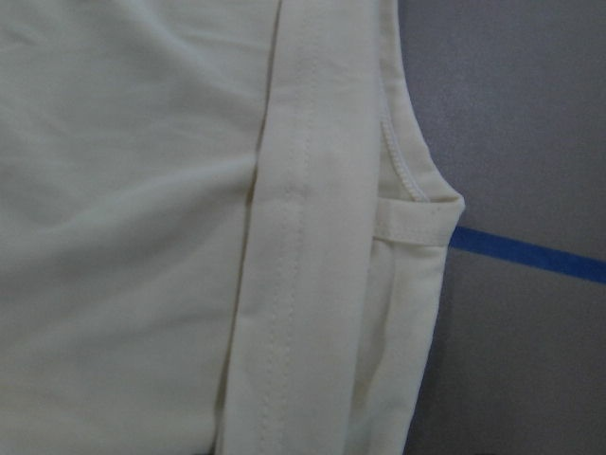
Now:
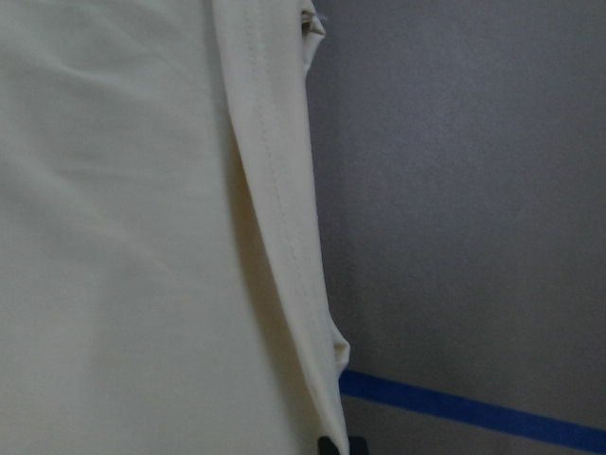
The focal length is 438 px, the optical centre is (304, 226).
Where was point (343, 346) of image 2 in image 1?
[456, 197]
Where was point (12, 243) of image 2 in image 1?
[143, 93]
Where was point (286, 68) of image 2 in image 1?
out of view
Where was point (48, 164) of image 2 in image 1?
[172, 29]
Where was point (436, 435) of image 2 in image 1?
[547, 284]
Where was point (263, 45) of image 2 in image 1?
out of view
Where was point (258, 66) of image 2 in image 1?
out of view
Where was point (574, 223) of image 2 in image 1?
out of view
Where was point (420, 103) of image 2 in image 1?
[503, 0]
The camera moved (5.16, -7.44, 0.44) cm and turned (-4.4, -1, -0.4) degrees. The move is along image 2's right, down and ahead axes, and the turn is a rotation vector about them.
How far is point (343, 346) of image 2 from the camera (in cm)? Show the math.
Match in image 1: (456, 197)
Lens distortion: small
Corrected for the turn = (456, 197) rotated by (4.4, 1, 0.4) degrees = (466, 164)
Disparity in y = 164 − 346 = -182 px
Pixels from centre = 164 − 226 = -62 px
Depth = (focal length × move down − pixels from centre × move ahead) / disparity = (438 × (-7.44) − (-62) × 0.44) / (-182) = (-3258.72 − (-27.28)) / (-182) = -3231.44 / (-182) = 17.8 cm
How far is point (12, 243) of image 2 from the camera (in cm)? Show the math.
Match in image 1: (143, 93)
Lens distortion: small
Corrected for the turn = (143, 93) rotated by (4.4, 1, 0.4) degrees = (148, 55)
Disparity in y = 55 − 243 = -188 px
Pixels from centre = 55 − 226 = -171 px
Depth = (focal length × move down − pixels from centre × move ahead) / disparity = (438 × (-7.44) − (-171) × 0.44) / (-188) = (-3258.72 − (-75.24)) / (-188) = -3183.48 / (-188) = 16.9 cm
